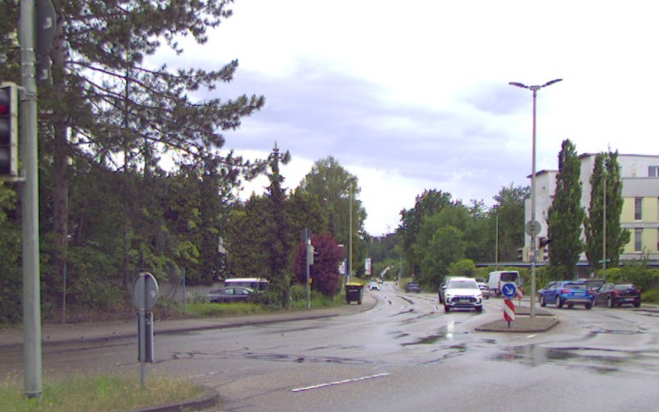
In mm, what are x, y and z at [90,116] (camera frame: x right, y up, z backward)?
(-6208, 2249, -18710)

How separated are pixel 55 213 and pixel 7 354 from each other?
696 centimetres

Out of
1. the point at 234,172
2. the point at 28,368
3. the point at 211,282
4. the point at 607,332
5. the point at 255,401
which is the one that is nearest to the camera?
the point at 28,368

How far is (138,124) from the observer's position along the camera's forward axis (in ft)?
65.8

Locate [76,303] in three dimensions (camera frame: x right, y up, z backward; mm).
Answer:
(-7393, -2716, -20651)

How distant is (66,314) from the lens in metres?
20.2

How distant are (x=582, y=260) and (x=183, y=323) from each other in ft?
190

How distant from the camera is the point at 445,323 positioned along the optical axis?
3755cm

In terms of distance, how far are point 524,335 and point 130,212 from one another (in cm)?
1183

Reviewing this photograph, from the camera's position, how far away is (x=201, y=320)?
81.6 ft

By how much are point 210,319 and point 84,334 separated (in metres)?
7.45

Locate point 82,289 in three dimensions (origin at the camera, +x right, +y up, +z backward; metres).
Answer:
(-7.42, -2.36, -21.16)

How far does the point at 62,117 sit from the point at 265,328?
50.8 ft

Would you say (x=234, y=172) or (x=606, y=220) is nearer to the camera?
(x=234, y=172)

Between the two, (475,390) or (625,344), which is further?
(625,344)

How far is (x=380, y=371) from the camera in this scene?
39.2 feet

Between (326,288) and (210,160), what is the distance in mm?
19946

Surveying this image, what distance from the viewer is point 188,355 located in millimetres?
14435

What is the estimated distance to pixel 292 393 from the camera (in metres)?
9.10

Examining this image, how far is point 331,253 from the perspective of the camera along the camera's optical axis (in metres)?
40.1

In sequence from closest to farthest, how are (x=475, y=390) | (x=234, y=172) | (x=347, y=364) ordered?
(x=475, y=390) < (x=347, y=364) < (x=234, y=172)

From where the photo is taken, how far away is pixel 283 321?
27.3 meters

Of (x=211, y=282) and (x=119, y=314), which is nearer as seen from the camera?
(x=119, y=314)
